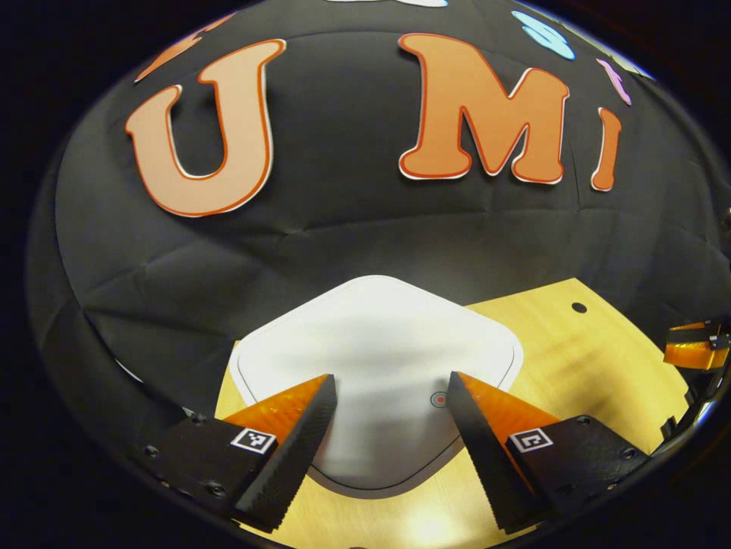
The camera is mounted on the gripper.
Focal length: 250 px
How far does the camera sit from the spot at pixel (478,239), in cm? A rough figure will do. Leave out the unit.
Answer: 45
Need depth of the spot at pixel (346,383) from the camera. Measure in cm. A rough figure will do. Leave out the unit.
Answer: 17
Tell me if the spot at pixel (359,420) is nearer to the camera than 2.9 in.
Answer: no
